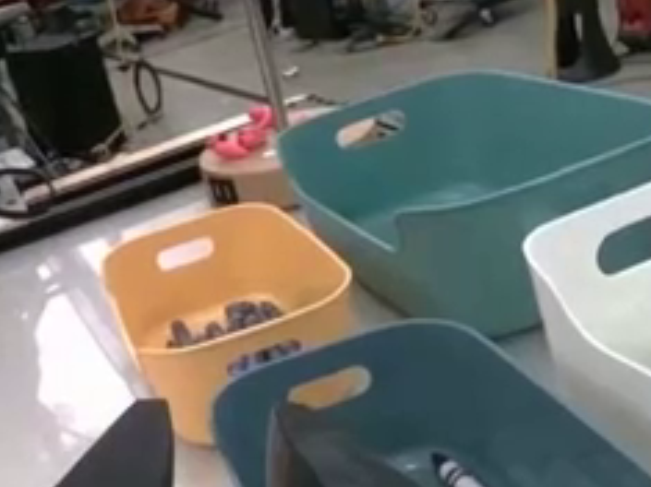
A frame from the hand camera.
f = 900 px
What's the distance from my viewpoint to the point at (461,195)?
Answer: about 695 mm
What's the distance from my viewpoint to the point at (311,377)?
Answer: about 360 mm
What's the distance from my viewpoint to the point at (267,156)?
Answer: about 718 mm
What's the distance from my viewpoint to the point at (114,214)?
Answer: about 818 mm
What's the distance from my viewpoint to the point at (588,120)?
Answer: about 553 mm
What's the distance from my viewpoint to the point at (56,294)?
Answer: about 681 mm
